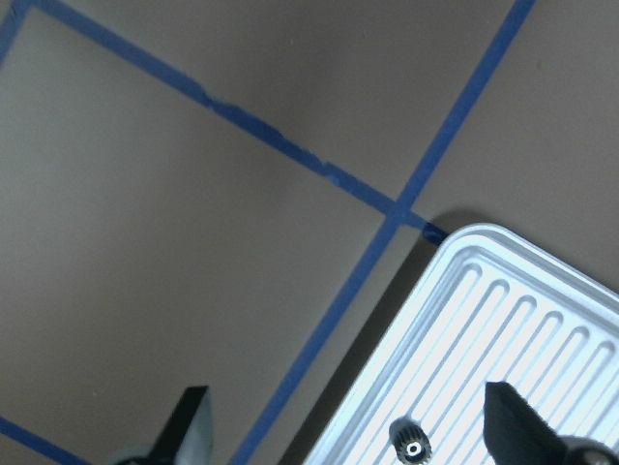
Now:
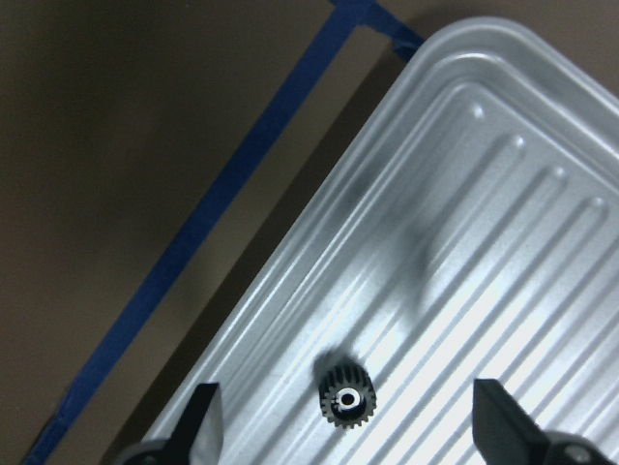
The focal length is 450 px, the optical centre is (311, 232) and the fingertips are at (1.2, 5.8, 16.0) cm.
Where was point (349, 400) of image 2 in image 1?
[414, 449]
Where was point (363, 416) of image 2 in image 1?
[424, 458]
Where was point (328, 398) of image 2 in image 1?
[402, 450]
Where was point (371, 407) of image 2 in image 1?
[429, 453]
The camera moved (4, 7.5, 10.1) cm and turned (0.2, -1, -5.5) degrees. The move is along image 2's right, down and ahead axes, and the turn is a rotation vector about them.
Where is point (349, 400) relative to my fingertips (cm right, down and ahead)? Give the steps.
Match in image 1: (414, 449)
Lens distortion: small
Corrected for the turn = (414, 449) rotated by (-0.2, 1, 5.5) degrees = (401, 461)
Shift in y = 461 - 400 = 61 px
Pixels from centre = 461 - 232 = 229 px
Depth = (focal length · move down - pixels from centre · move ahead) / shift = (450 · 7.5 - 229 · 10.1) / 61 = (3375 - 2312.9) / 61 = 1062.1 / 61 = 17.4 cm
Right of the camera = (x - centre x) · depth / focal length = (349 - 311) · 17.4 / 450 = 1.5 cm
Down from the camera = (y - centre y) · depth / focal length = (400 - 232) · 17.4 / 450 = 6.5 cm
Offset = (right, down, depth) - fingertips = (1.5, 6.5, 17.4) - (1.2, 5.8, 16.0) = (0.3, 0.7, 1.4) cm
Between the fingers? maybe
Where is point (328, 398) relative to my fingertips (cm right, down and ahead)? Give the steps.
Match in image 1: (402, 450)
Lens distortion: small
Corrected for the turn = (402, 450) rotated by (-0.2, 1, 5.5) degrees = (389, 461)
Shift in y = 461 - 398 = 63 px
Pixels from centre = 461 - 232 = 229 px
Depth = (focal length · move down - pixels from centre · move ahead) / shift = (450 · 7.5 - 229 · 10.1) / 63 = (3375 - 2312.9) / 63 = 1062.1 / 63 = 16.9 cm
Right of the camera = (x - centre x) · depth / focal length = (328 - 311) · 16.9 / 450 = 0.6 cm
Down from the camera = (y - centre y) · depth / focal length = (398 - 232) · 16.9 / 450 = 6.2 cm
Offset = (right, down, depth) - fingertips = (0.6, 6.2, 16.9) - (1.2, 5.8, 16.0) = (-0.6, 0.4, 0.9) cm
Between the fingers? maybe
